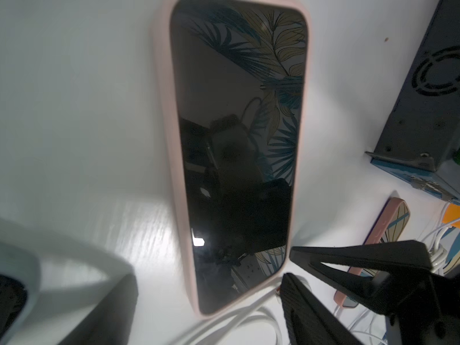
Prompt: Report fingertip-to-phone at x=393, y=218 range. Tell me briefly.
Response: Close to 275 millimetres.

